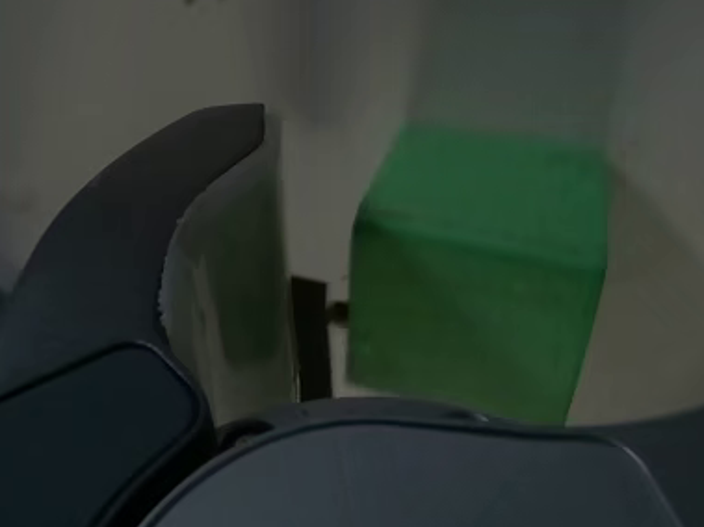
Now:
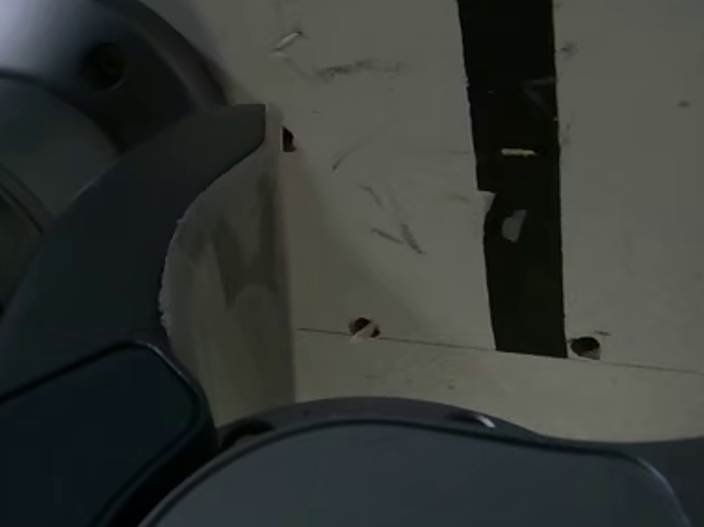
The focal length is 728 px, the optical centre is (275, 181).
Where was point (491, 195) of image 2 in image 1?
hidden
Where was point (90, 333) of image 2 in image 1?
on the gripper
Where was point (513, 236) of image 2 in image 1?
out of view
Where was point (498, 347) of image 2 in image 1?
out of view
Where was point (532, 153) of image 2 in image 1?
hidden
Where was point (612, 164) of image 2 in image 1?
hidden
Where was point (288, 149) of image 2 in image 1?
hidden
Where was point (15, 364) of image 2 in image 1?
on the gripper
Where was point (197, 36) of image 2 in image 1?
hidden
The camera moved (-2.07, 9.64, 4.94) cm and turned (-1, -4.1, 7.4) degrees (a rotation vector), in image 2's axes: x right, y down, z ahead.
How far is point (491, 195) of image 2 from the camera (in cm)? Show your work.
Same point in image 1: hidden, so can't triangulate
Depth ~ 18.9 cm
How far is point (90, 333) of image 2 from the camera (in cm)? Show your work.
Same point in image 1: it moves with the camera, so can't triangulate
Depth ~ 7.5 cm
